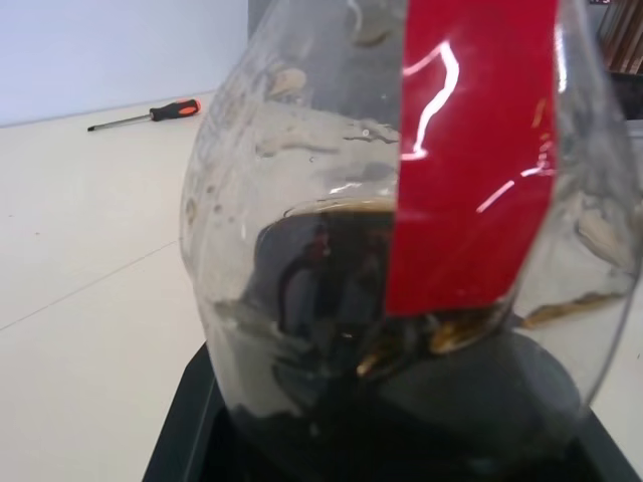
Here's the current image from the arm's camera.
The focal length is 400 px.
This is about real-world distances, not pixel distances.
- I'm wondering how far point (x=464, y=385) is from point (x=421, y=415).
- 1.2 cm
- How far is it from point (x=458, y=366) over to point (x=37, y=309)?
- 27.0 cm
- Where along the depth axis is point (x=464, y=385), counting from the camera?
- 7.4 cm
